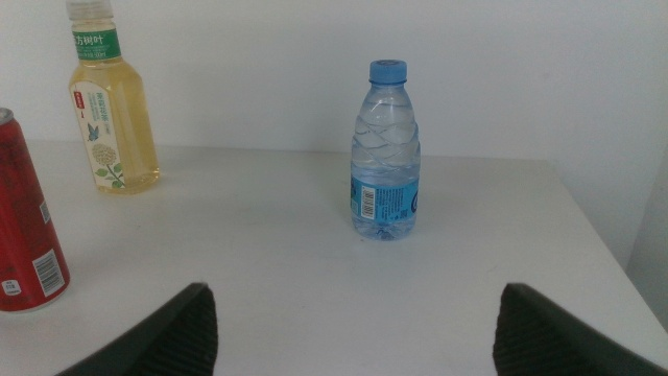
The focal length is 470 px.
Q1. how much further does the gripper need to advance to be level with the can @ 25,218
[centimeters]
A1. about 21.0 centimeters

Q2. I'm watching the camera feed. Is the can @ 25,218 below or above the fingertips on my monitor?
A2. above

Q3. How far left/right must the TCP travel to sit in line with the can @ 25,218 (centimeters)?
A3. 22.8 centimeters to the left

